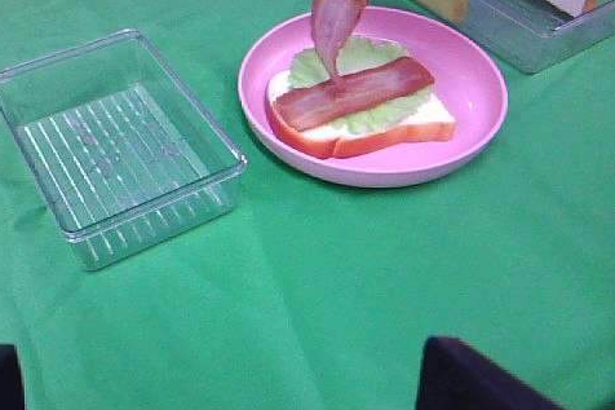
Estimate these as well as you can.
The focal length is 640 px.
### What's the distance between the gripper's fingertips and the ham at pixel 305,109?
about 15.7 inches

